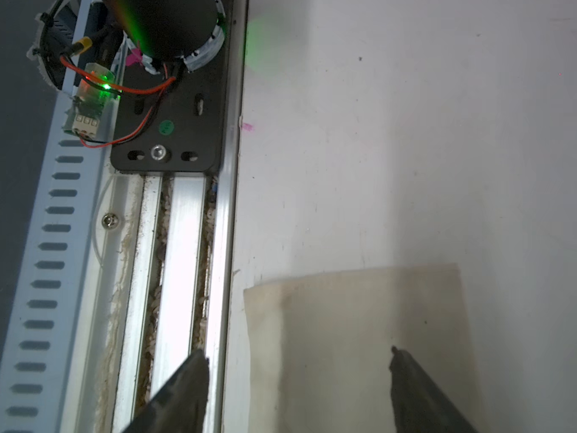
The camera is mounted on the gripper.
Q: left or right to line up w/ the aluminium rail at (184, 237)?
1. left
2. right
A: 1
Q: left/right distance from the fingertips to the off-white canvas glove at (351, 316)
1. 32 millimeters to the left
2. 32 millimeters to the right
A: 2
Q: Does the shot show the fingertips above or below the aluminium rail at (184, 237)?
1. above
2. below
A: 2
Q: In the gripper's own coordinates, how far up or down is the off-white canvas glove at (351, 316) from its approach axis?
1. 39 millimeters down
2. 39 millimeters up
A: 1
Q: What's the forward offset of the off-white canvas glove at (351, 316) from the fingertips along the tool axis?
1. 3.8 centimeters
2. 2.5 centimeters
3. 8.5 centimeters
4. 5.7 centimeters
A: 4
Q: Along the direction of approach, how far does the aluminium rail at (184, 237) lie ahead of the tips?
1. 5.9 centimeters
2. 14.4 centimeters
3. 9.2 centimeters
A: 3
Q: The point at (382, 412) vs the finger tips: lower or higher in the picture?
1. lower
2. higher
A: 1
